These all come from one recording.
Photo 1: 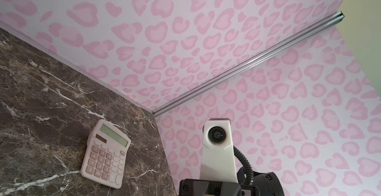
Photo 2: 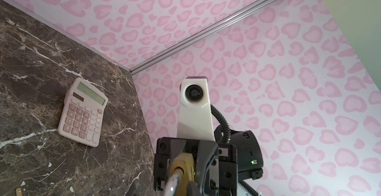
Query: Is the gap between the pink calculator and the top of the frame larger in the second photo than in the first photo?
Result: no
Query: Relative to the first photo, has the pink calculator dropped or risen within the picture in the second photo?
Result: risen
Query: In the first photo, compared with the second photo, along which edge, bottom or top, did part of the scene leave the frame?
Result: bottom
